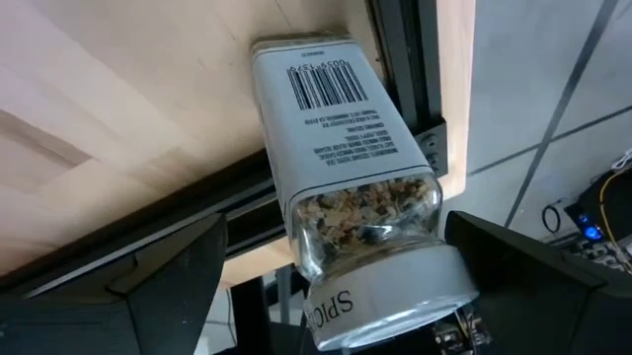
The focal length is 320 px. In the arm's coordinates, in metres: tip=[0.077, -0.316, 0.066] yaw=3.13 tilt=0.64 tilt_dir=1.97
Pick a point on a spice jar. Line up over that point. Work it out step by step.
Spice jar: at (346, 163)
Going straight down, the gripper lands at: (292, 94)
Gap right in the image ≈ 0.001 m
Gap up in the image ≈ 0.027 m (measured parallel to the ground, though from here the point appears below the landing spot)
Image right, in the arm's axes = (cos(yaw), sin(yaw)) = (cos(3.13), sin(3.13)) = (-1.000, 0.012)
Image up, in the arm's axes = (-sin(yaw), cos(yaw)) = (-0.012, -1.000)
Move = gap right × image right + gap up × image up = 0.001 × (-1.000, 0.012) + 0.027 × (-0.012, -1.000) = (-0.001, -0.027) m
New position = tip + move = (0.077, -0.316) + (-0.001, -0.027) = (0.076, -0.343) m
Distance to move = √((-0.001)² + (-0.027)²) = 0.027 m
Already lined up (within 0.02 m)? 0.027 ≥ 0.02, so no
